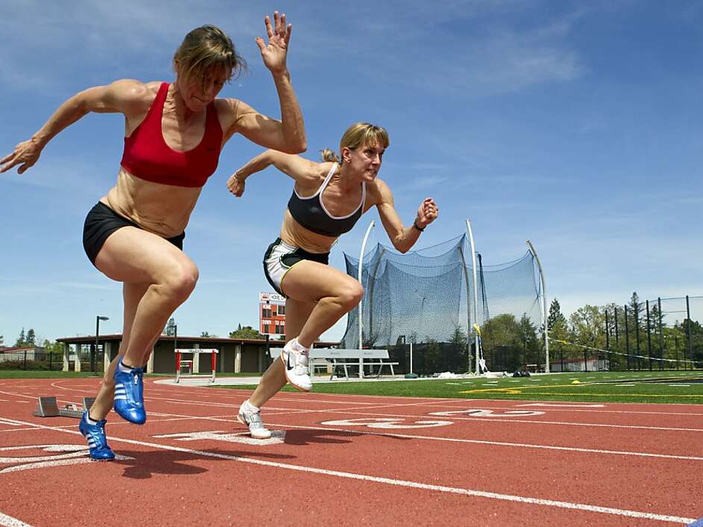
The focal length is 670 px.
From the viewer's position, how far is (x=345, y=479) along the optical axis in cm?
304

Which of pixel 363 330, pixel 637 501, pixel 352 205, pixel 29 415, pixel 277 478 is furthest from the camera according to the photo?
pixel 363 330

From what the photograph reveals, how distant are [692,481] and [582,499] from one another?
2.52 feet

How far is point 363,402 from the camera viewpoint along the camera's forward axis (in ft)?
32.6

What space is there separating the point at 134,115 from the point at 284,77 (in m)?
0.79

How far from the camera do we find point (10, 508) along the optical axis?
250 cm

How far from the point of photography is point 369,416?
7115mm

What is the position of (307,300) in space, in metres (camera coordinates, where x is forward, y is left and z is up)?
(4.79, 0.32, -0.27)

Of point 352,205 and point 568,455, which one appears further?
point 352,205

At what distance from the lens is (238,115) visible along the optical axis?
11.7 feet

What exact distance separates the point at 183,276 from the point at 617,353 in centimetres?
4190

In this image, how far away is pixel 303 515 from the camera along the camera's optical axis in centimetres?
236

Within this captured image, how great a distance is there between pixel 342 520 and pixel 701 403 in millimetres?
7592

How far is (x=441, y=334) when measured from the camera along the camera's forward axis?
1200 inches

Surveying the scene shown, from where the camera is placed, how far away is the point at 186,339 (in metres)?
47.1

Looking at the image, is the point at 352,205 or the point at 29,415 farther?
the point at 29,415

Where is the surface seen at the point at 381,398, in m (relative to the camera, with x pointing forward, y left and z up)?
(10.92, -0.50, -2.21)

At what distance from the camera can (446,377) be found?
26.3m

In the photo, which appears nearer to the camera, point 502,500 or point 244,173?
point 502,500

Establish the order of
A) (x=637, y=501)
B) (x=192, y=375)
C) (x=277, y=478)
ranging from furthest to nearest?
(x=192, y=375)
(x=277, y=478)
(x=637, y=501)

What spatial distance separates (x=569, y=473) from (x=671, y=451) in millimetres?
1215

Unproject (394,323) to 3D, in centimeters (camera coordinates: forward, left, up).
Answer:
(3155, -203, -282)

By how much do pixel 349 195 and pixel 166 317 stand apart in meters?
1.86
